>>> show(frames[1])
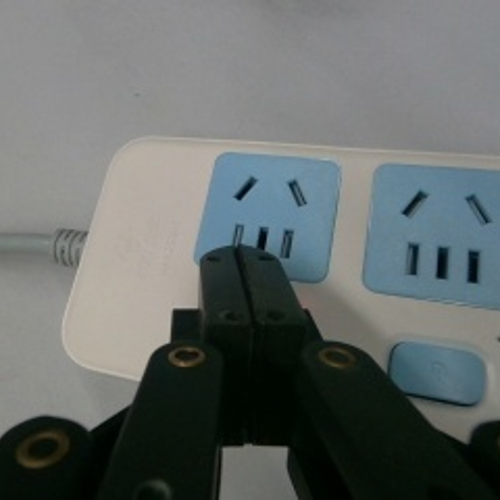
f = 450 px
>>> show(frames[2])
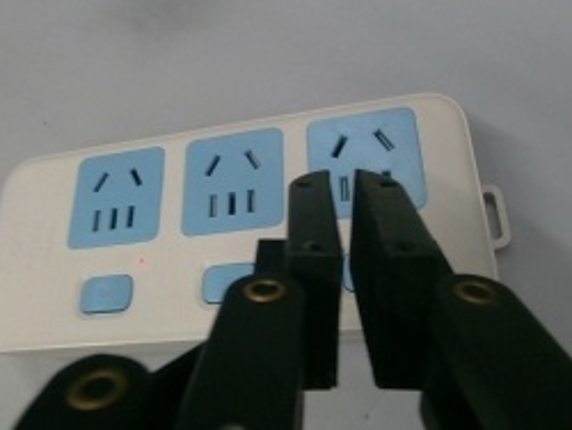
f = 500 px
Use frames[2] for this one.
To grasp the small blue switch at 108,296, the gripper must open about 0.011 meters.
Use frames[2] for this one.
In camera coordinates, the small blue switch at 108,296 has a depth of 0.154 meters.
